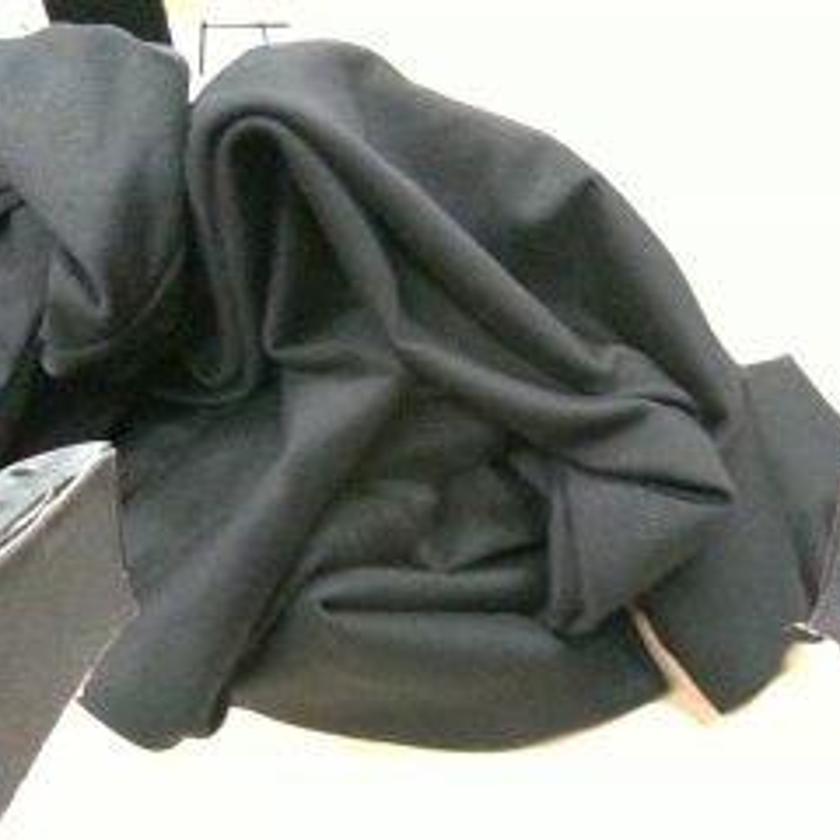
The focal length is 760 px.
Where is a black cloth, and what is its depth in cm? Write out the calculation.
Position in the image: (302, 281)
Endpoints: (211, 728), (347, 48)
Size in the image = √((347 − 211)² + (728 − 48)²) = 693 px
True size ≈ 14.9 cm
Depth = focal length × true size / size in the image = 760 × 14.9 / 693 = 16.3 cm
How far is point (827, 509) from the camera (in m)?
0.18
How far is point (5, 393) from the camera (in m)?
0.18
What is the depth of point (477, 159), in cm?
17.8
